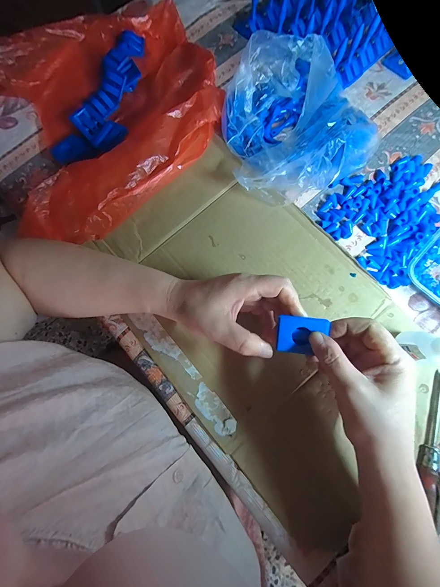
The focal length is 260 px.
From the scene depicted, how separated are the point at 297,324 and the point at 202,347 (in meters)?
0.111

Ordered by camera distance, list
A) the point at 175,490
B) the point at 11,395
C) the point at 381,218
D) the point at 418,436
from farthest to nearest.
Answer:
1. the point at 381,218
2. the point at 418,436
3. the point at 175,490
4. the point at 11,395

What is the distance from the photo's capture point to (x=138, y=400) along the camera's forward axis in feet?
0.864

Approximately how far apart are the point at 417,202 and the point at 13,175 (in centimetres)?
53.2

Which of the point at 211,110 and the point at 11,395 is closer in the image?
the point at 11,395

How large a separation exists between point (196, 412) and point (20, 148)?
0.436m

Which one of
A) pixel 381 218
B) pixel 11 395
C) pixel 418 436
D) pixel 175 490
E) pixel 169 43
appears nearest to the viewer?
pixel 11 395

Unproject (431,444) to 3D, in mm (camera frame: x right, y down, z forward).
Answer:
(208, 149, 260)

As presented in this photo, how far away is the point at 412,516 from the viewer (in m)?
0.189

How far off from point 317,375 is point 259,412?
0.246ft

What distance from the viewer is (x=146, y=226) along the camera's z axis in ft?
1.115

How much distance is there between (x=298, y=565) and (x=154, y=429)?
190 mm

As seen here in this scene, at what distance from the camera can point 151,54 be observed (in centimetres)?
40.9

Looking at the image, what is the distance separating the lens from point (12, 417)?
17.0 cm

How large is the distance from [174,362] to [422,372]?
26.9cm

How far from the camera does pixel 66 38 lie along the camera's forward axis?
1.345 feet

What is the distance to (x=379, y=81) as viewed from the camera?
388 mm

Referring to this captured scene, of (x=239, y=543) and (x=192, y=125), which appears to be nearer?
(x=239, y=543)

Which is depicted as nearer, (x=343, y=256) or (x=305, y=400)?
(x=305, y=400)

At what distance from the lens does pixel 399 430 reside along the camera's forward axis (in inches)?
7.50

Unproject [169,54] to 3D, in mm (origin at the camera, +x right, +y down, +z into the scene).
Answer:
(-76, -361, 400)

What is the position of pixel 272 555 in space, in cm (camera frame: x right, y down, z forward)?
(17.6, 87.8, 88.6)

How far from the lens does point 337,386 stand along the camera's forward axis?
0.208m
